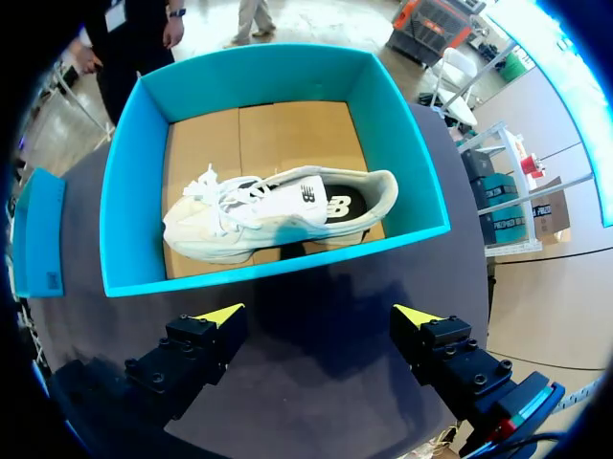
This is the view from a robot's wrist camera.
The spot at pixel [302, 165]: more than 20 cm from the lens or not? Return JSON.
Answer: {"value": true}
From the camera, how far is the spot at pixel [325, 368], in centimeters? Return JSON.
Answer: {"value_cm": 27.4}
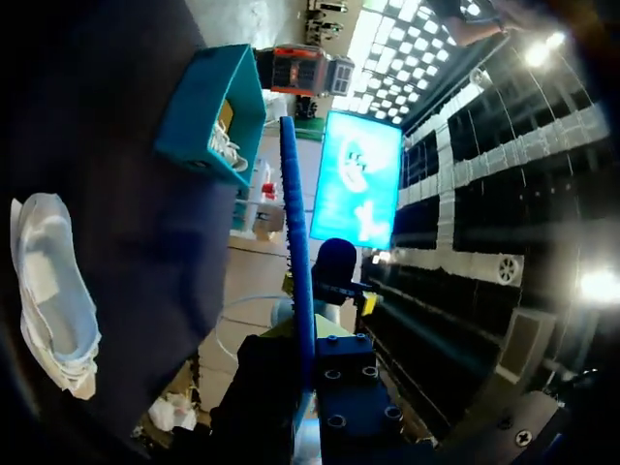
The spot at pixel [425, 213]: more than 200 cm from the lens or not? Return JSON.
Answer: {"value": true}
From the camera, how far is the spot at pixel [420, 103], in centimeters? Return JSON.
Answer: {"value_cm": 512.7}
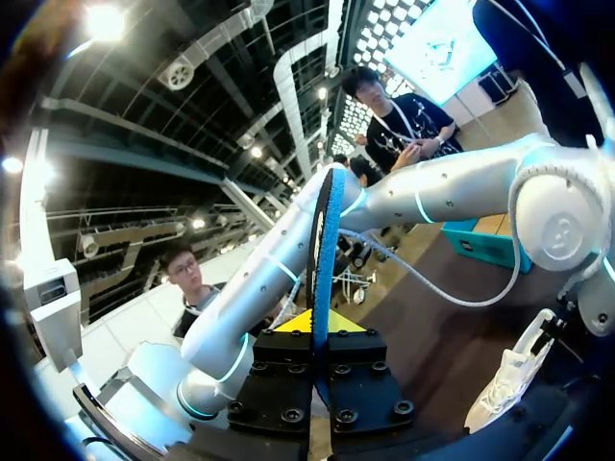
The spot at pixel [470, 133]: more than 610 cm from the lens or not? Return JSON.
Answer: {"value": false}
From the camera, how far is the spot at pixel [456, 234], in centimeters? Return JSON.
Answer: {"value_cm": 59.5}
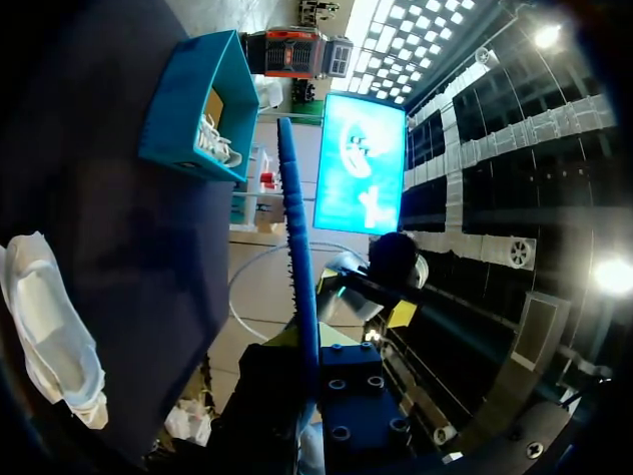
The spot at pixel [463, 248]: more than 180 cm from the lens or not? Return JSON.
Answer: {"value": true}
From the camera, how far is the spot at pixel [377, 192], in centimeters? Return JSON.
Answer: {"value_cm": 147.8}
